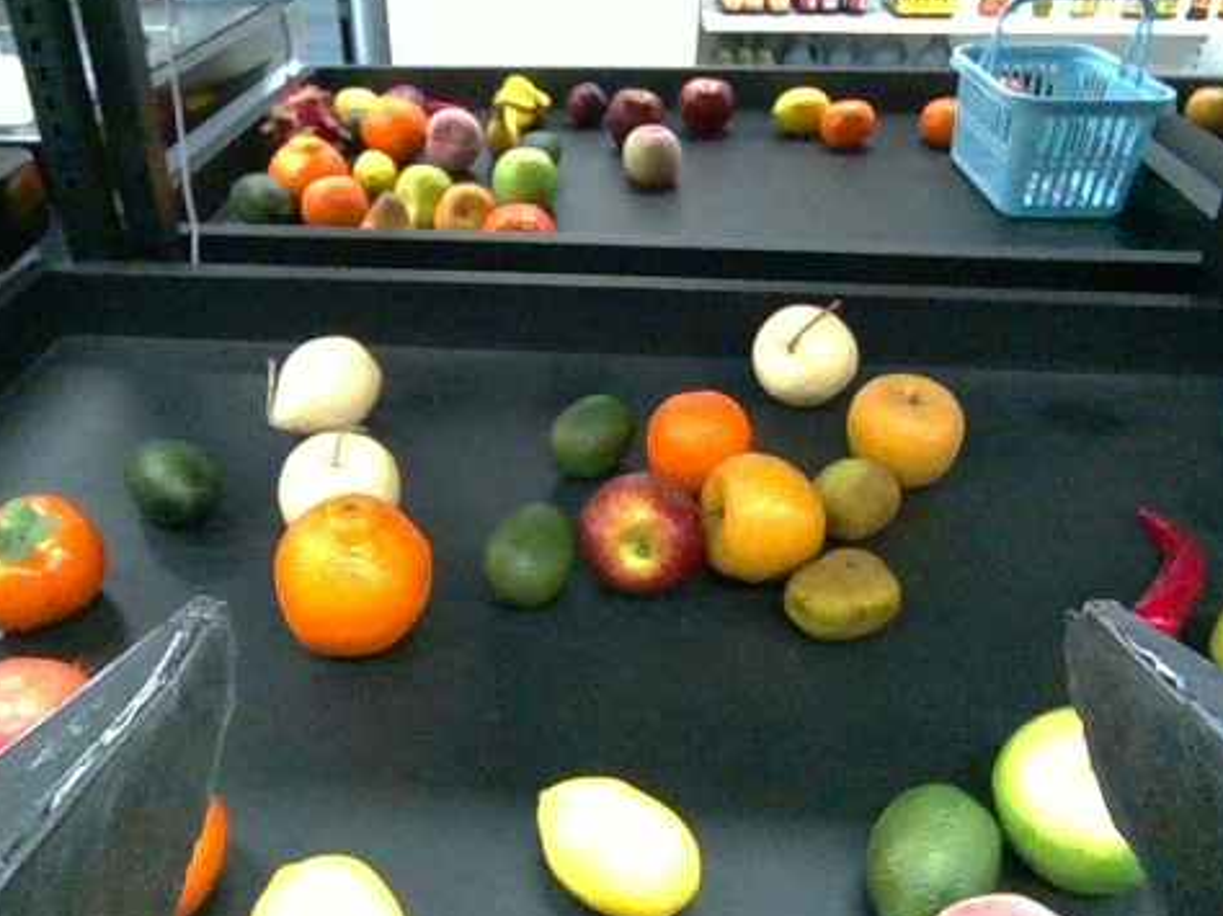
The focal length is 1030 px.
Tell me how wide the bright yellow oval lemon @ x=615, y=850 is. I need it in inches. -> Something like 2.3 inches.
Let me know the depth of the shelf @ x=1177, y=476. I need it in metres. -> Looks like 0.832 metres.
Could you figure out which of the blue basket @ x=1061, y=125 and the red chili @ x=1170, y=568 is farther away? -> The blue basket sits farther back.
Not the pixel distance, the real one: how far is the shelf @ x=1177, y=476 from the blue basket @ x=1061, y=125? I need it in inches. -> approx 32.9 inches
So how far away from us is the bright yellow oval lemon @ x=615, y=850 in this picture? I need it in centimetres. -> I'd estimate 49.2 centimetres.
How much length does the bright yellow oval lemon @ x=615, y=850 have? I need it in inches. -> I'd guess 3.5 inches.
